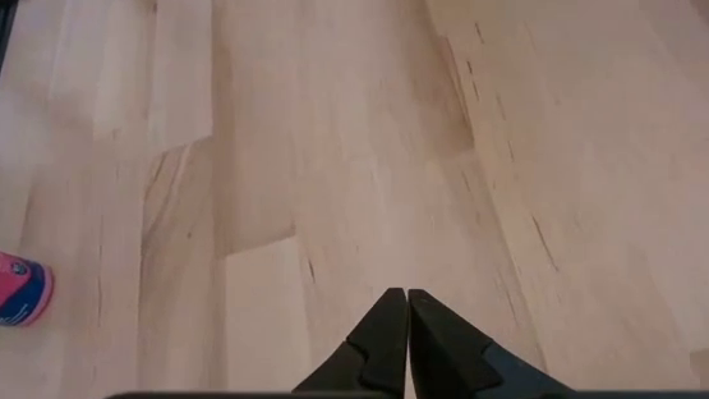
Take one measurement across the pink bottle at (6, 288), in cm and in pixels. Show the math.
Actual size ≈ 3.6 cm
Endpoints: (3, 324), (9, 255)
Size in the image = √((9 − 3)² + (324 − 255)²) = 69 px
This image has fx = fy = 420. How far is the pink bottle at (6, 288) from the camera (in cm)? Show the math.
Depth = focal length × actual size / size in the image = 420 × 3.6 / 69 = 21.9 cm
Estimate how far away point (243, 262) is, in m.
0.205
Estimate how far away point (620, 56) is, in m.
0.189
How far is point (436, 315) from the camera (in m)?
0.088
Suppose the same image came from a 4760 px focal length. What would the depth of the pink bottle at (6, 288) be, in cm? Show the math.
Depth = focal length × actual size / size in the image = 4760 × 3.6 / 69 = 248.3 cm
